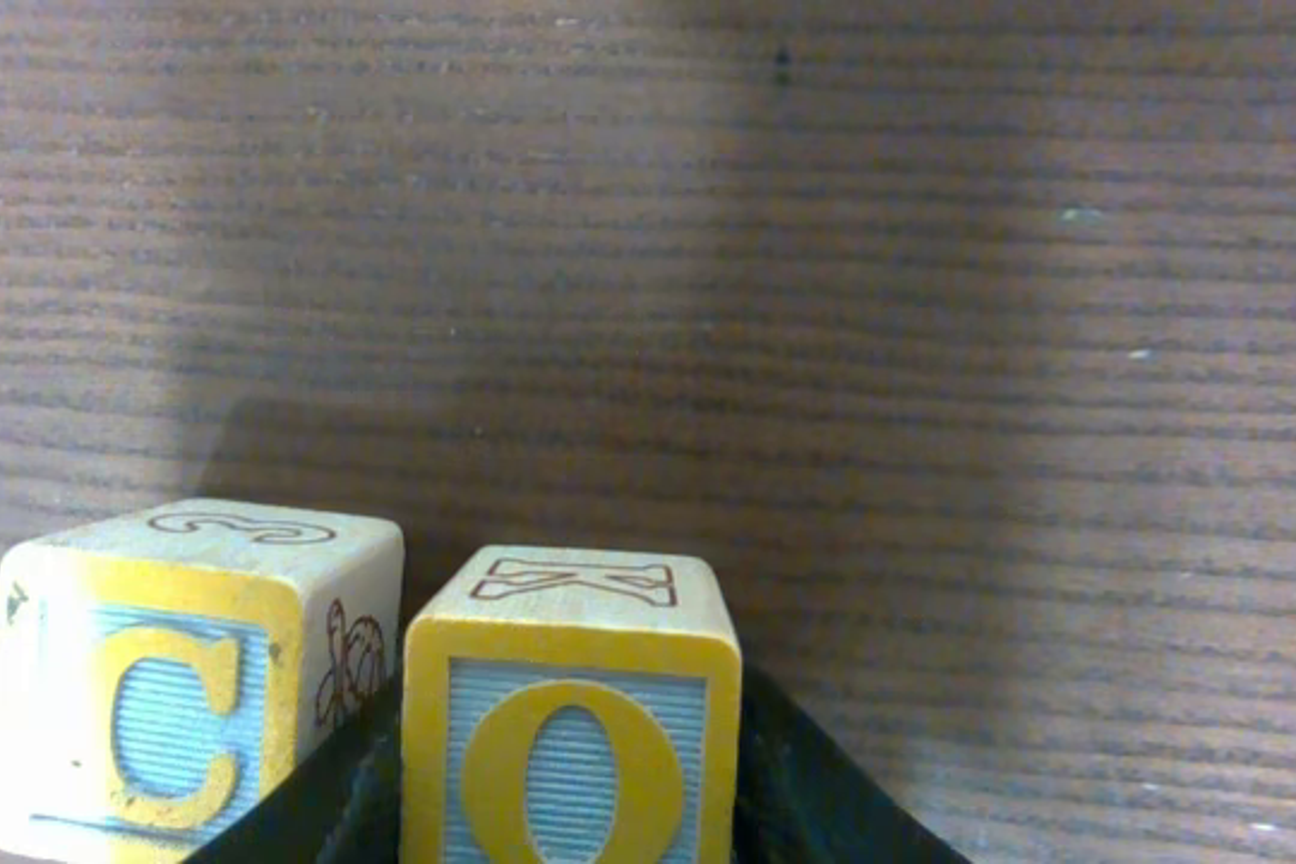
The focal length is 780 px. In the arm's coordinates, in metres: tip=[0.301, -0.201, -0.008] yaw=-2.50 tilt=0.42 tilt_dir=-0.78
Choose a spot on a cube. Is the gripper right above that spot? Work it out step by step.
Cube: at (574, 656)
Spot straight below the gripper: (564, 708)
Gap right in the picture ≈ 0.003 m
Gap up in the picture ≈ 0.015 m
Picture right, in the arm's axes = (cos(yaw), sin(yaw)) = (cos(-2.50), sin(-2.50)) = (-0.801, -0.598)
Picture up, in the arm's axes = (-sin(yaw), cos(yaw)) = (0.598, -0.801)
Move = gap right × picture right + gap up × picture up = 0.003 × (-0.801, -0.598) + 0.015 × (0.598, -0.801) = (0.007, -0.014) m
Goal = tip + move = (0.301, -0.201) + (0.007, -0.014) = (0.308, -0.215) m
Length of the move = √(0.007² + (-0.014)²) = 0.016 m
Lined up (within 0.02 m)? 0.016 < 0.02, so yes
